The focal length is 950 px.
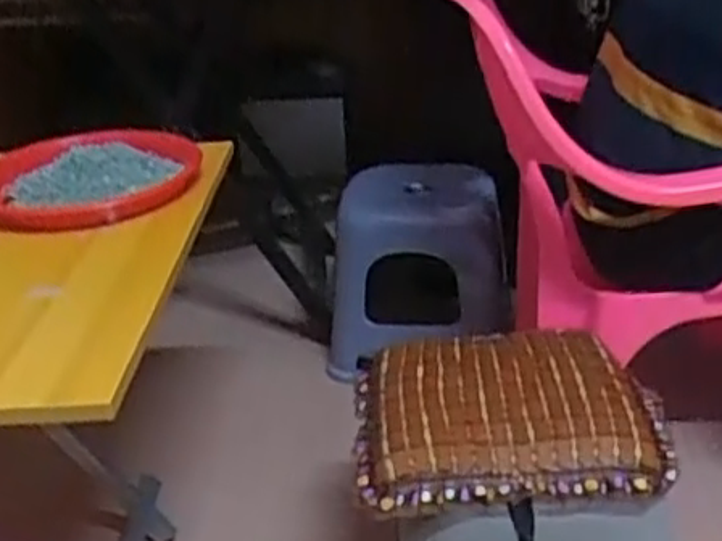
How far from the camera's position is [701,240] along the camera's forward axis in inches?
46.80

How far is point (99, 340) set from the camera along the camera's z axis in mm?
1117

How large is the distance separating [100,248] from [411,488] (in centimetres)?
41.5

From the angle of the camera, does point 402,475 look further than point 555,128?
No

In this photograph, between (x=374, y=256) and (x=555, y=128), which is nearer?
(x=555, y=128)

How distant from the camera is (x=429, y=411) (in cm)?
95.0

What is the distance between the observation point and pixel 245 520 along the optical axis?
130.2 centimetres

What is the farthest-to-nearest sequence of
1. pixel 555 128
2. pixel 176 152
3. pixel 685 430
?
pixel 685 430, pixel 176 152, pixel 555 128

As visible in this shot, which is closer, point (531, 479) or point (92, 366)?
point (531, 479)

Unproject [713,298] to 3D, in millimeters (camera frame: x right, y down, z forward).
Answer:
(436, 35, 1165)

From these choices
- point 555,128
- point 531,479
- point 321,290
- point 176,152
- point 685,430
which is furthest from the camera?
point 321,290

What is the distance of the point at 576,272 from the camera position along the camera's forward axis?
1.27 metres

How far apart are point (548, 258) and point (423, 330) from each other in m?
0.34

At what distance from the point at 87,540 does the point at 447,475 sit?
0.64 metres

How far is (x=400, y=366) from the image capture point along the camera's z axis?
3.324 feet

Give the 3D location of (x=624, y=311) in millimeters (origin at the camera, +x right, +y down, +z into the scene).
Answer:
(343, 53, 1228)

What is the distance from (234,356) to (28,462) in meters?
0.44

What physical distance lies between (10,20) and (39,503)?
2.713 feet

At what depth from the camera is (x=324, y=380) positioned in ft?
5.31

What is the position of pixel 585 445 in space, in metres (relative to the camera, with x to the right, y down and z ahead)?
(0.214, 0.167, 0.900)

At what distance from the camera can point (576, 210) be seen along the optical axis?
46.57 inches

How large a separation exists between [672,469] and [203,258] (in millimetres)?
1233

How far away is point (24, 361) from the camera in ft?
3.73
